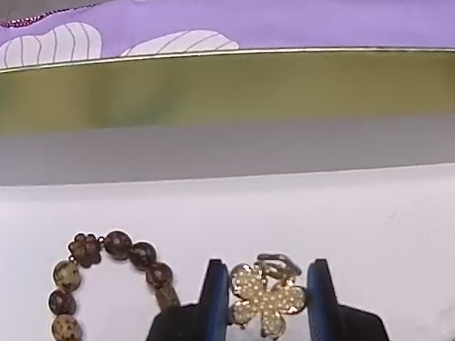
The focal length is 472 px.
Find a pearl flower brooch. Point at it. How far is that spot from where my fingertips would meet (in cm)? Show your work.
Where the fingertips would meet: pixel (264, 275), depth ≈ 13.1 cm
Pearl flower brooch: pixel (265, 300), depth ≈ 12.1 cm
Forward = object depth - fingertip depth = 12.1 - 13.1 = -1.0 cm
Right of the fingertips ≈ 0.0 cm
Down from the fingertips ≈ 0.4 cm
Distance = √(forward² + right² + down²) = √((-1.0)² + 0.0² + 0.4²) = 1.1 cm
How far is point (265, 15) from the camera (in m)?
0.308
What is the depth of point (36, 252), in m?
0.187
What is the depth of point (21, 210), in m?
0.199
